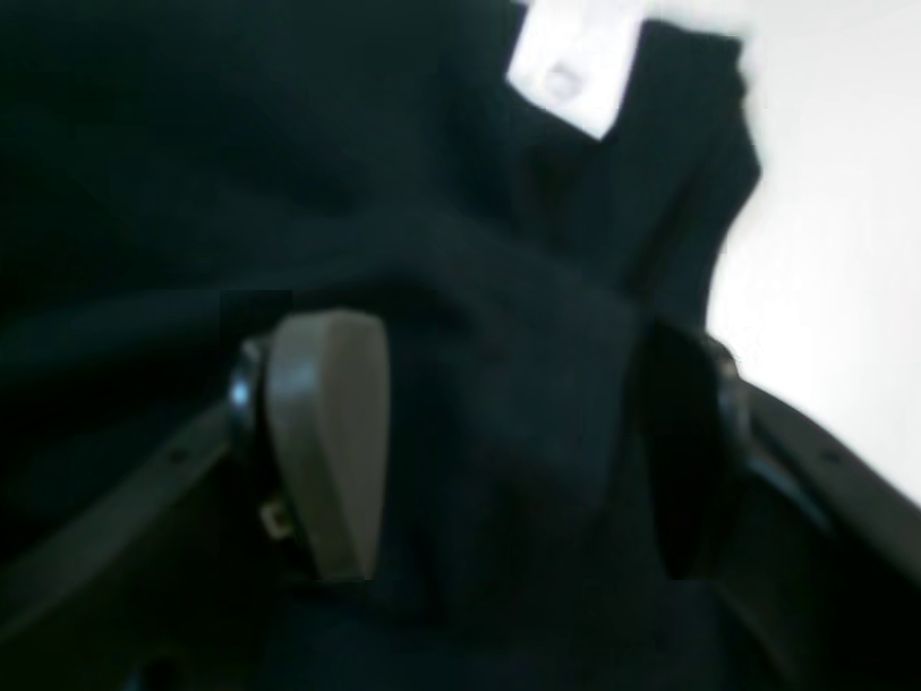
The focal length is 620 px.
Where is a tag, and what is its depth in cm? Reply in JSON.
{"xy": [577, 61], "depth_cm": 20.2}
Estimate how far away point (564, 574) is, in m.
0.193
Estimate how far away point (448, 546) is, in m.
0.185
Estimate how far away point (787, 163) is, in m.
0.215
